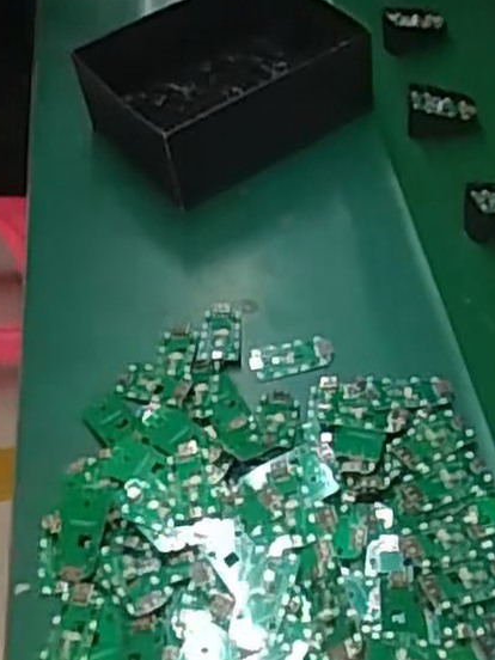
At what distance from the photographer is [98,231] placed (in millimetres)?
882

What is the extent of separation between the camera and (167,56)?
957 millimetres

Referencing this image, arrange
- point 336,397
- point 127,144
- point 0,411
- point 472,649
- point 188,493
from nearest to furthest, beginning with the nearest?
point 472,649
point 188,493
point 336,397
point 127,144
point 0,411

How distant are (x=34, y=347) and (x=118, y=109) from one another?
10.82 inches

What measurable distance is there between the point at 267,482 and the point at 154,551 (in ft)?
0.28

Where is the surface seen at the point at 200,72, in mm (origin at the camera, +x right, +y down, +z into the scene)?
(-50, -277, 972)

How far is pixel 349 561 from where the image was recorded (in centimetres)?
55.7

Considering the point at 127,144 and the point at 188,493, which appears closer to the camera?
the point at 188,493

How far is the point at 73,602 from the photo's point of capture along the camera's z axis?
0.59m

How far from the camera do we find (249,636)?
0.52m

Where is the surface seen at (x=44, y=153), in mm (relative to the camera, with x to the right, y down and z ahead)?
(-208, -181, 934)

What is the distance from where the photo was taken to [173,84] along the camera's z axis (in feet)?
3.12

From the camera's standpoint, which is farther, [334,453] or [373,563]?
[334,453]

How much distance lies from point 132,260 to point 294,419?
0.27 m

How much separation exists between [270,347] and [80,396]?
15.6cm

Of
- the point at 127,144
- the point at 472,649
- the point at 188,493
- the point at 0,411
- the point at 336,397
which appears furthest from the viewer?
the point at 0,411

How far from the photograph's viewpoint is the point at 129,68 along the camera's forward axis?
0.93 meters

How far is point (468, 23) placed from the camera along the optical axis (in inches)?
47.55

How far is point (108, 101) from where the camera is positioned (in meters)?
0.91

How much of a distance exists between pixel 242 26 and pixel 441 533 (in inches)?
23.47

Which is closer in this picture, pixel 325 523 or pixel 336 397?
pixel 325 523

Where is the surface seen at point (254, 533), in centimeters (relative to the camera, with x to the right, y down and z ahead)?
(0.4, 13.1, 56.5)

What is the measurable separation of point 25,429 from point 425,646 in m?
0.35
